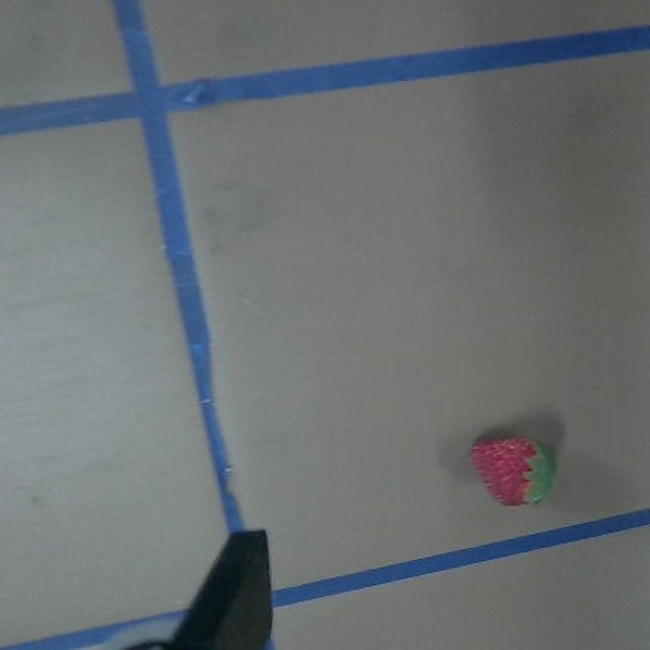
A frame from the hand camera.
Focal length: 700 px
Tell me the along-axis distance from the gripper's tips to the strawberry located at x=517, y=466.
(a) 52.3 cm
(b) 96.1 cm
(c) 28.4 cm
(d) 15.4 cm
(d)
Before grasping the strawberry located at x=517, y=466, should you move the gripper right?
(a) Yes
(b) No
(a)
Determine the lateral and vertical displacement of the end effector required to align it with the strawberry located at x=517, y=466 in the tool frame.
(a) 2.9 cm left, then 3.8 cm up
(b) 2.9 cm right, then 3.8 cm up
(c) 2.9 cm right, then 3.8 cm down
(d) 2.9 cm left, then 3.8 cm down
(c)
